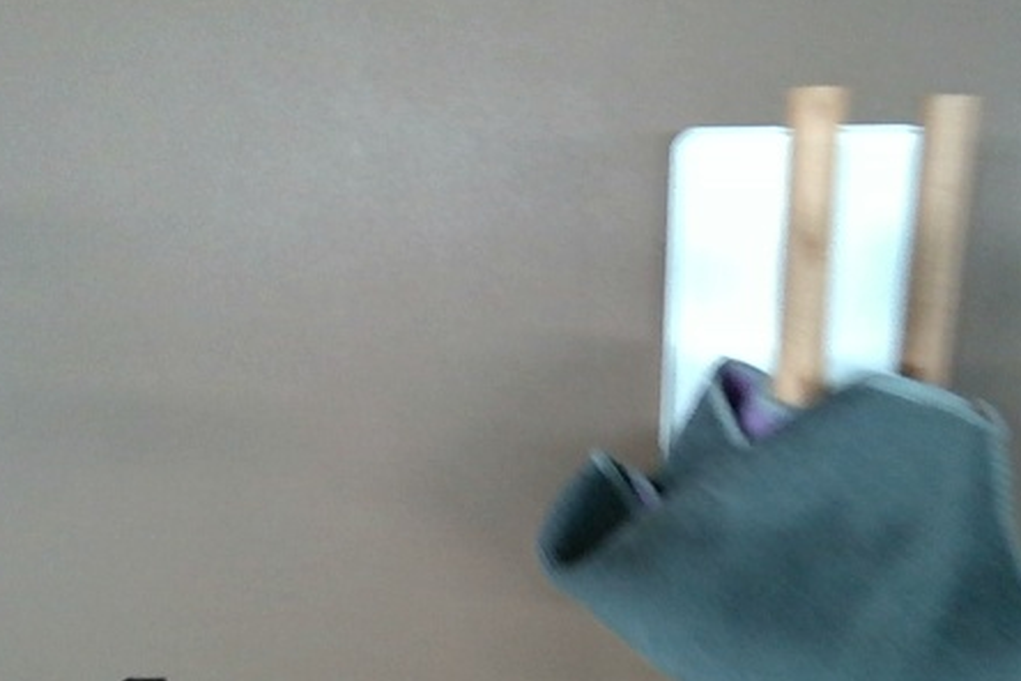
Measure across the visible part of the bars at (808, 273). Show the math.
True size ≈ 8.7 cm
Edge pixels: (803, 401), (817, 86)
Size in pixels = sqrt((817 - 803)^2 + (401 - 86)^2) = 315 px
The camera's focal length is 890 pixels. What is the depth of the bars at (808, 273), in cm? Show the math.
Distance = focal length * true size / size in pixels = 890 * 8.7 / 315 = 24.6 cm
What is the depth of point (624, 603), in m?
0.285
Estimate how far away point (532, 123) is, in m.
0.382
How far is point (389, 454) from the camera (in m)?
0.425
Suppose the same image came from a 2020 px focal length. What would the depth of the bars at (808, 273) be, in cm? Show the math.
Distance = focal length * true size / size in pixels = 2020 * 8.7 / 315 = 55.8 cm
